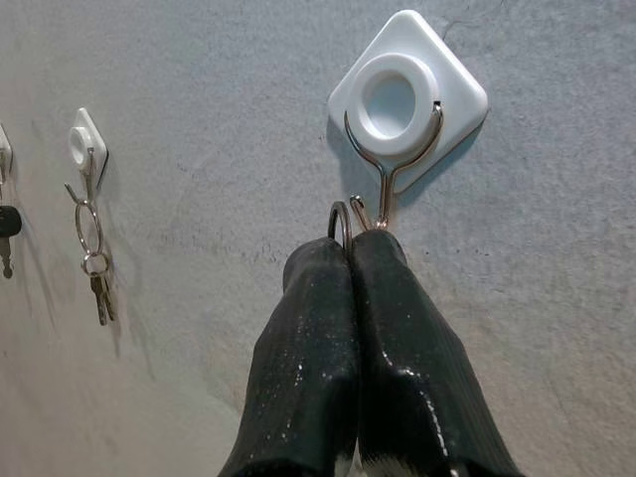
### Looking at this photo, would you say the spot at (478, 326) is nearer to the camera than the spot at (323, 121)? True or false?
True.

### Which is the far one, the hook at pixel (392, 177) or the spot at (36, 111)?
spot at (36, 111)

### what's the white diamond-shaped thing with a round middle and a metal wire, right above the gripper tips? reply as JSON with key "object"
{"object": "wall hook"}

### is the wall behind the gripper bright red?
No, it's greyish.

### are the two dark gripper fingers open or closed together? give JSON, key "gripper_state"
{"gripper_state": "closed"}

